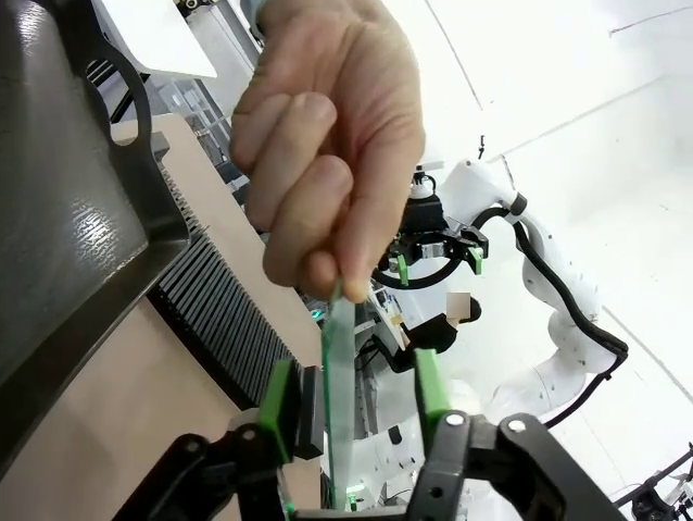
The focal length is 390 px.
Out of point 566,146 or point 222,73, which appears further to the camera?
point 566,146

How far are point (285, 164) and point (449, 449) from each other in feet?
0.372

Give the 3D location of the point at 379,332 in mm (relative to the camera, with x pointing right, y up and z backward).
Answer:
(246, -531, -2880)

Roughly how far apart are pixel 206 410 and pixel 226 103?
3687mm

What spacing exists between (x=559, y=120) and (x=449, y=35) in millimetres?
1623

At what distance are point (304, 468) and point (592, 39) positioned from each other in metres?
4.956

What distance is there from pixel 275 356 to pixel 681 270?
13.958 ft

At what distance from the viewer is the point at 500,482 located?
0.322 feet

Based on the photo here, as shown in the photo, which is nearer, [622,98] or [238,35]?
[238,35]

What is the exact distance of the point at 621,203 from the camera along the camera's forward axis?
13.627 ft

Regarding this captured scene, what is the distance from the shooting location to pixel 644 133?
12.827ft

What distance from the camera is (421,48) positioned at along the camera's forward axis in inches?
138.45

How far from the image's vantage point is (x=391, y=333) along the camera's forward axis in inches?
106.61

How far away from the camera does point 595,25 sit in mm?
3289

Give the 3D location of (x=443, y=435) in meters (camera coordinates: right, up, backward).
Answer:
(0.028, -0.049, -0.101)

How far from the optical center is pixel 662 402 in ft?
7.357

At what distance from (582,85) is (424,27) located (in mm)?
1992

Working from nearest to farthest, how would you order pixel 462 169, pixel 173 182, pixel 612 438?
pixel 173 182 → pixel 462 169 → pixel 612 438

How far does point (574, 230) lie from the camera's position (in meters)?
4.367

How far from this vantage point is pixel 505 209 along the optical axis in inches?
26.13

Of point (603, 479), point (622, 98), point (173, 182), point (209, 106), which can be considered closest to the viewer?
point (173, 182)

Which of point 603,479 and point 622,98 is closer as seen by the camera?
point 603,479

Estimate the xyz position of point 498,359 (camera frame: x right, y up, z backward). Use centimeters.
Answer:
(158.0, -102.7, -381.0)
